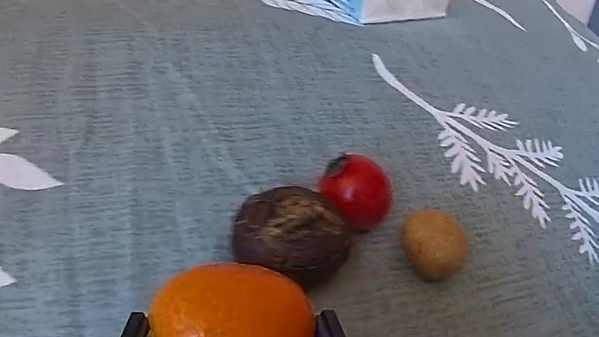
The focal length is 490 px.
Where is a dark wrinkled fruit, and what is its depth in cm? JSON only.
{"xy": [287, 230], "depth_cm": 15.9}
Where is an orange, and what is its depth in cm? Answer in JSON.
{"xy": [235, 329], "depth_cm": 10.3}
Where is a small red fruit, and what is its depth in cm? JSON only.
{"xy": [353, 181], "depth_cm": 17.7}
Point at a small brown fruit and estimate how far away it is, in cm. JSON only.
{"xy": [431, 237], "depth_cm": 16.7}
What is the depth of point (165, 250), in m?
0.175
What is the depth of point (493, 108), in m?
0.260
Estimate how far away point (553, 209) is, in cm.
20.8
